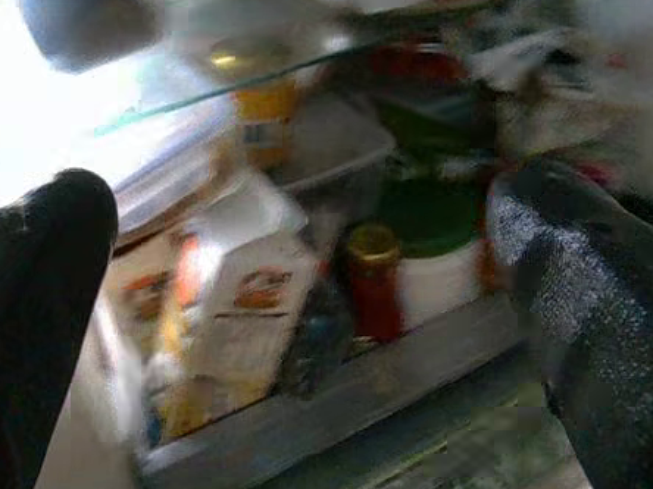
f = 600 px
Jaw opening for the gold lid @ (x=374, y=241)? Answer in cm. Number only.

3.6

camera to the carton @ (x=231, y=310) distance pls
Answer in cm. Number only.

38.2

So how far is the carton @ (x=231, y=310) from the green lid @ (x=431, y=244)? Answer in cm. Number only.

16.8

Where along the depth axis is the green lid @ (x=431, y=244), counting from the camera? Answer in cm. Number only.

45.4

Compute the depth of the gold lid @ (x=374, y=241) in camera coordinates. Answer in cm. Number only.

43.7

